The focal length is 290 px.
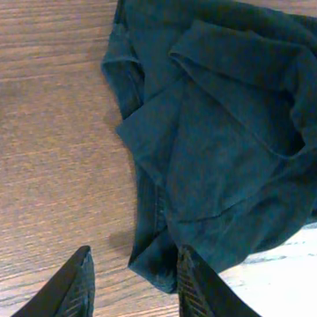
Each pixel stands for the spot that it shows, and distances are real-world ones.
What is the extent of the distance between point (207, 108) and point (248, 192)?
0.066 meters

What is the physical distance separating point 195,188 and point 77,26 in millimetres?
145

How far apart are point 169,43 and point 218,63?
38mm

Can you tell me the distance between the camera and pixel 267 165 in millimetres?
207

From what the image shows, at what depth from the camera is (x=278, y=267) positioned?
0.222 metres

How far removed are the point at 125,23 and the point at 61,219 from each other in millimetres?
150

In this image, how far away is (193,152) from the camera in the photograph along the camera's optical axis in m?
0.203

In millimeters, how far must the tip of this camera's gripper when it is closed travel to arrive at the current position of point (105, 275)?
120

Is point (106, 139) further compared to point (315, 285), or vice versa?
point (315, 285)

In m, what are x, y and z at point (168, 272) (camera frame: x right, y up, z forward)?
(0.007, -0.078, 0.197)

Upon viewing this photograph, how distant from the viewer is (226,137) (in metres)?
0.205

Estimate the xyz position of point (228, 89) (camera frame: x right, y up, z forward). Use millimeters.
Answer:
(50, 50, 210)

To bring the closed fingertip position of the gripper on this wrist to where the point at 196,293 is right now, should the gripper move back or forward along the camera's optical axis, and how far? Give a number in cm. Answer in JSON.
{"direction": "back", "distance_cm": 2.7}

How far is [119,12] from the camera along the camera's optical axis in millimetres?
208

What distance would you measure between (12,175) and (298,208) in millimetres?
203

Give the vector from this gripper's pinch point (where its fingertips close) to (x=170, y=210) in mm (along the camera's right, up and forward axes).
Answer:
(16, -2, 106)

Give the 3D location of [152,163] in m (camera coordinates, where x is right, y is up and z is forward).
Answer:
(-0.005, -0.003, 0.203)

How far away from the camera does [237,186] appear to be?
203mm

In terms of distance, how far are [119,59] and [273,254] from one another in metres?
0.185

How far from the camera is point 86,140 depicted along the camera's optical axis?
202mm

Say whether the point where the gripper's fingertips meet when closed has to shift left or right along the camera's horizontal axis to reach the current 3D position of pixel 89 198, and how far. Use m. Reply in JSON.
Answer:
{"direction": "left", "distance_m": 0.042}

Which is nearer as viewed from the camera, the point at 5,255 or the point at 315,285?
the point at 5,255

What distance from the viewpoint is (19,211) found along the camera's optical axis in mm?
192

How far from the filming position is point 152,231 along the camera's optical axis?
0.204 meters

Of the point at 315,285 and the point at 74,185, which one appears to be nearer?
the point at 74,185
